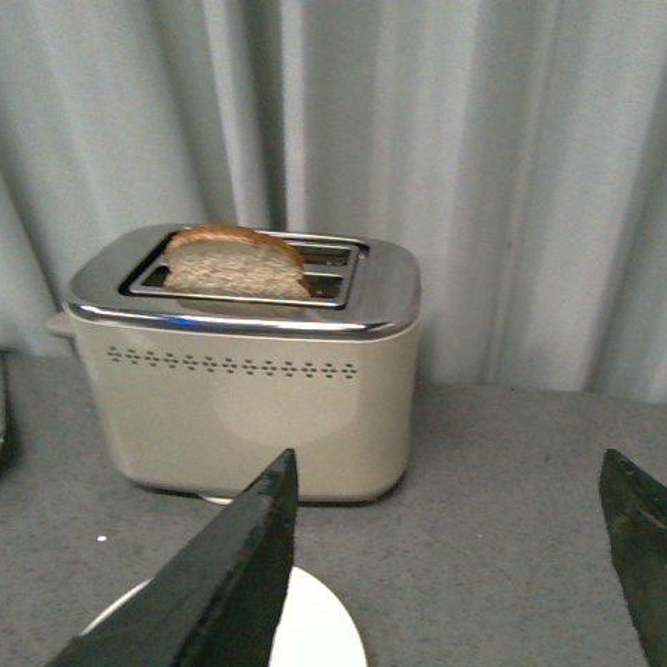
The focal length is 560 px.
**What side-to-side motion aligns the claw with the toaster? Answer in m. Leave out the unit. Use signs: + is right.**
-0.111

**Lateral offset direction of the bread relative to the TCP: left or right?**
left

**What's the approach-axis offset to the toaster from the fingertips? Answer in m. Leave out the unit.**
0.240

